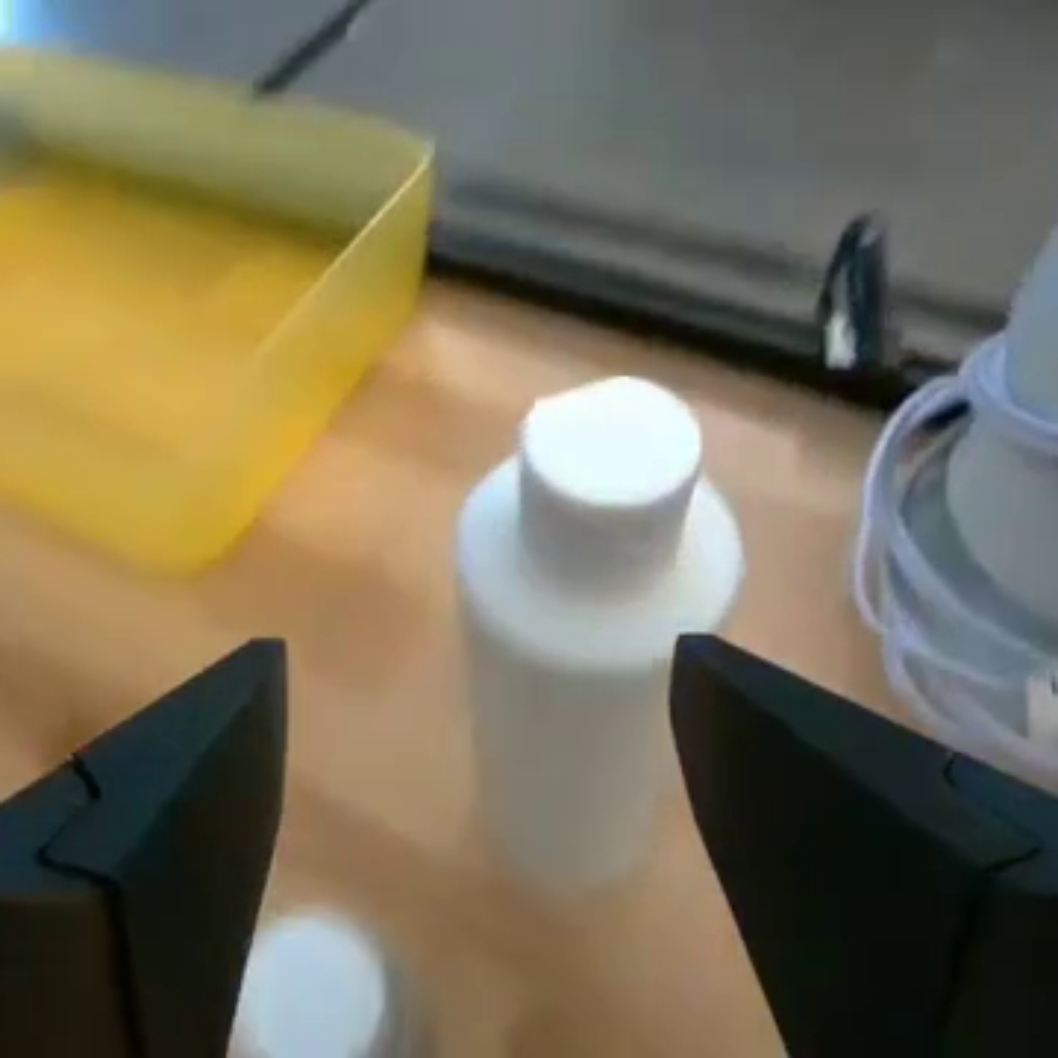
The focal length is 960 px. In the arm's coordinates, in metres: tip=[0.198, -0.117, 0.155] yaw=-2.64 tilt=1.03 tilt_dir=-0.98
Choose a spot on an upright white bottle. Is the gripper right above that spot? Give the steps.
Upright white bottle: pixel (595, 630)
Where the gripper would land: (547, 1004)
Error right in the picture: about 0.013 m
Error up in the picture: about 0.027 m
Picture right, in the arm's axes = (cos(yaw), sin(yaw)) = (cos(-2.64), sin(-2.64)) = (-0.877, -0.481)
Picture up, in the arm's axes = (-sin(yaw), cos(yaw)) = (0.481, -0.877)
Move = error right * picture right + error up * picture up = 0.013 * (-0.877, -0.481) + 0.027 * (0.481, -0.877) = (0.002, -0.030) m
Goal = tip + move = (0.198, -0.117) + (0.002, -0.030) = (0.200, -0.147) m
Distance to move = sqrt(0.002^2 + (-0.030)^2) = 0.030 m
Lined up (within 0.02 m)? 0.030 >= 0.02, so no
